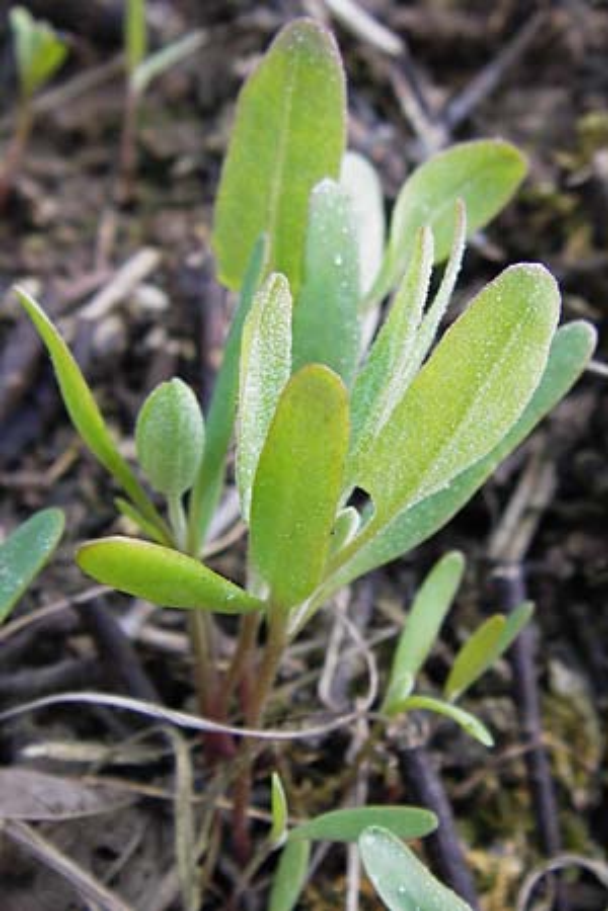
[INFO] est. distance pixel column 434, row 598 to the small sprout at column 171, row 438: 0.025 m
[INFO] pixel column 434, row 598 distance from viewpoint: 0.132 m
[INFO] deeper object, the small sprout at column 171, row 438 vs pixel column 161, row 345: pixel column 161, row 345
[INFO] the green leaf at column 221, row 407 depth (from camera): 0.127 m
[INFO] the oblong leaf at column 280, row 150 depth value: 0.131 m
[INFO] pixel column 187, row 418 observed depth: 0.121 m
